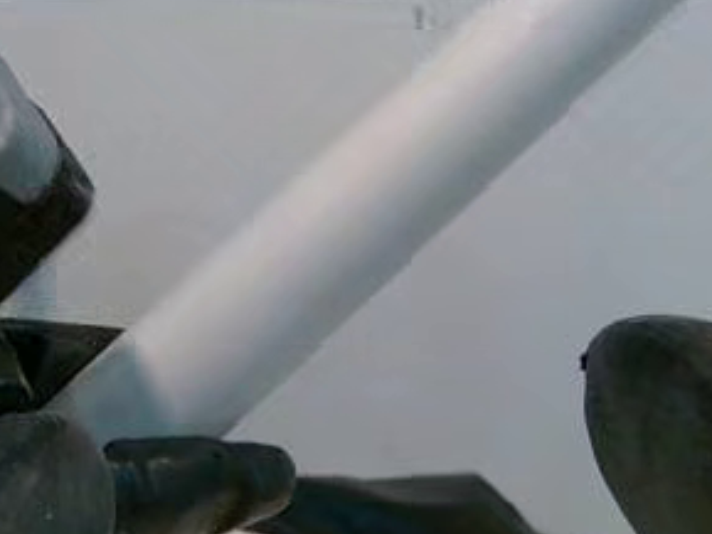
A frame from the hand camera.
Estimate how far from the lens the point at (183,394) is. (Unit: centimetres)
I'd say 20.1 centimetres.
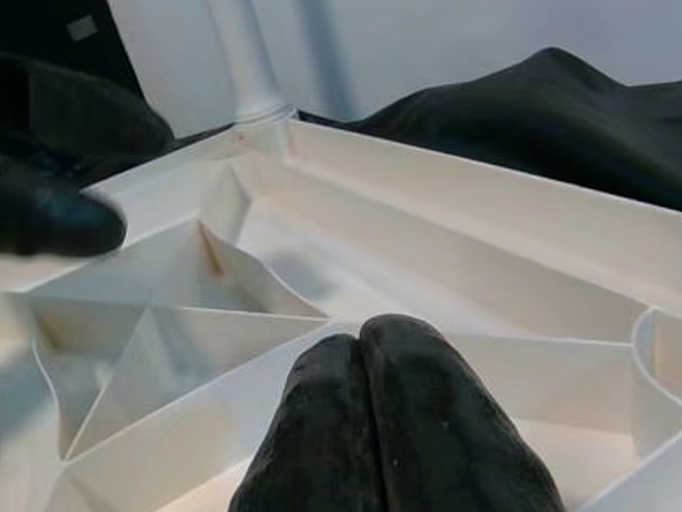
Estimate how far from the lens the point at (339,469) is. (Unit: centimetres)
I'd say 6.4 centimetres.
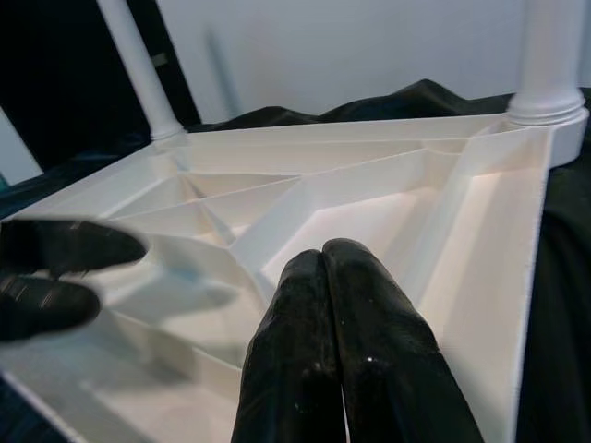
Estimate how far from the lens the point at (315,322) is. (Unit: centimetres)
I'd say 6.6 centimetres.
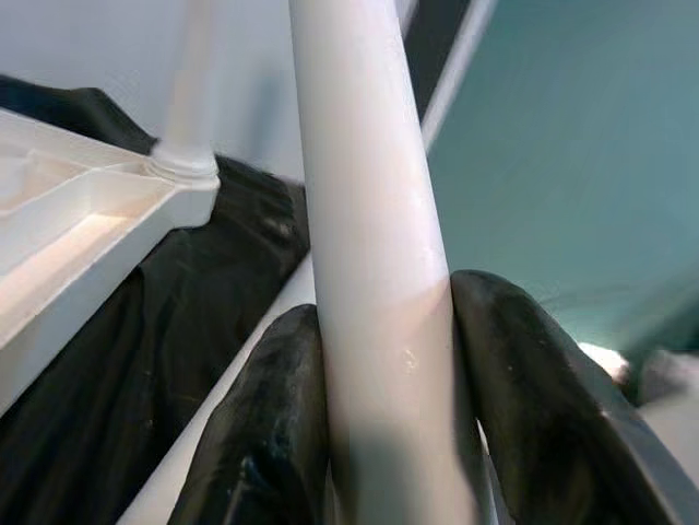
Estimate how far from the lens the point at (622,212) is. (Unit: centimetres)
I'd say 81.8 centimetres.
